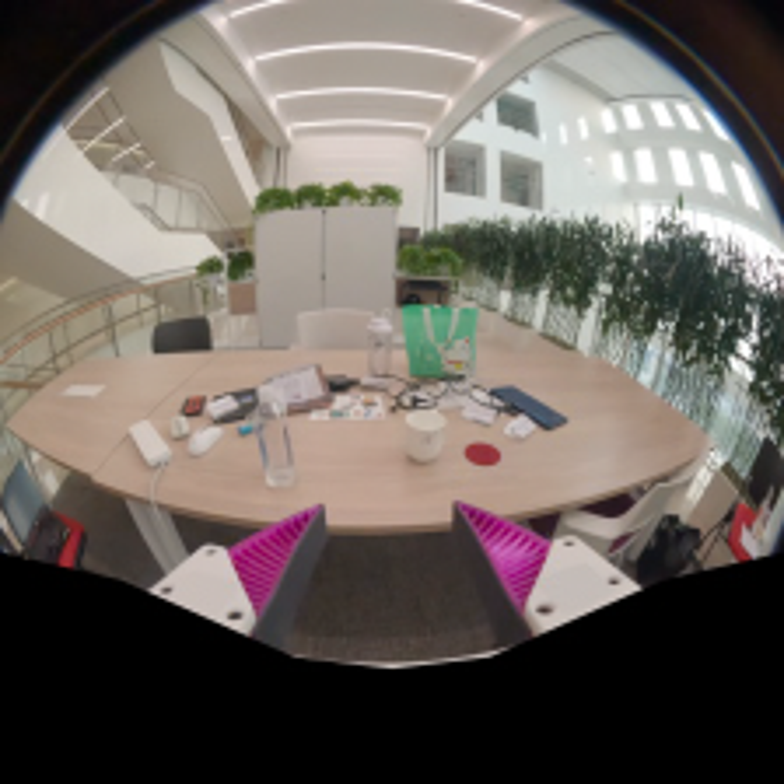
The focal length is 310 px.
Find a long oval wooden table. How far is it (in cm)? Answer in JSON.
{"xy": [351, 467], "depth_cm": 64.0}
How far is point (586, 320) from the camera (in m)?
2.819
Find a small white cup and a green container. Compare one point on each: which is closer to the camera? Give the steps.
Small white cup: pixel (425, 439), depth: about 63.8 cm
Green container: pixel (435, 341), depth: about 105.4 cm
Comparison: 63.8 < 105.4
Closer to the camera: small white cup
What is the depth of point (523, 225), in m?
3.252
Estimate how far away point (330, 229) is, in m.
2.797
